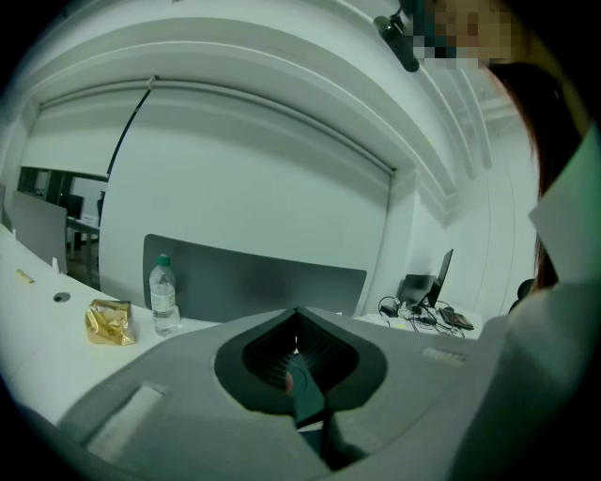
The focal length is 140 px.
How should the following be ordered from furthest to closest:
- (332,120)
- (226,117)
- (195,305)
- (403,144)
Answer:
(403,144), (332,120), (226,117), (195,305)

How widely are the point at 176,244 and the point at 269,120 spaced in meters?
0.74

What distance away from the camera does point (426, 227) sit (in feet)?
3.37

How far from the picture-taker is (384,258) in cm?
96.4

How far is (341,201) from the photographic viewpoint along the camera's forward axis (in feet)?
2.72

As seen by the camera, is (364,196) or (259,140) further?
(364,196)

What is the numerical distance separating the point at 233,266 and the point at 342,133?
993 millimetres

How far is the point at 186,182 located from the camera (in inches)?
20.27

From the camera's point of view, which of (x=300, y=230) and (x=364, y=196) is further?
(x=364, y=196)

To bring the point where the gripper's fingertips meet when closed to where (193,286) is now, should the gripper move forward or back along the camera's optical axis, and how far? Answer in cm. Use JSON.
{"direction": "forward", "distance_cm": 23.6}

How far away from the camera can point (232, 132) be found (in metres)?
0.56

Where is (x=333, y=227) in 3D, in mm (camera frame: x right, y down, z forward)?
(209, -68, 825)

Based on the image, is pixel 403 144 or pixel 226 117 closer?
pixel 226 117

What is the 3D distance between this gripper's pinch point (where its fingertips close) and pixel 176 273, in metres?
0.42

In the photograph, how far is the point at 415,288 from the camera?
0.86m

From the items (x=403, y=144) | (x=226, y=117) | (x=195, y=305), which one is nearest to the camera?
(x=195, y=305)

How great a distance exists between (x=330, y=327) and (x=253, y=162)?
0.73m

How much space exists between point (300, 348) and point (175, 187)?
29.81 inches

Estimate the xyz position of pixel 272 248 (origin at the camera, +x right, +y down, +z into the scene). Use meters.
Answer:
(-0.129, 0.046, 0.699)

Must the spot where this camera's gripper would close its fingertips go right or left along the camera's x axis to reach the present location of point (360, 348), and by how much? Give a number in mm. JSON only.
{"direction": "right", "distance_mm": 21}

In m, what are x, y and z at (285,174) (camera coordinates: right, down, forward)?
(-0.065, -0.335, 0.687)

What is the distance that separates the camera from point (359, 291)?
1.943ft

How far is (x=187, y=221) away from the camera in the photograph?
53.6 centimetres

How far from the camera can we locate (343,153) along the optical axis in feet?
2.66

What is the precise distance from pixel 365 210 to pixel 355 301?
0.61 m

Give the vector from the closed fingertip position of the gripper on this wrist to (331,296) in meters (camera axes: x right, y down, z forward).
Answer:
(0.125, 0.175, 0.425)

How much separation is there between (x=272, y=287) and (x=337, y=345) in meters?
0.40
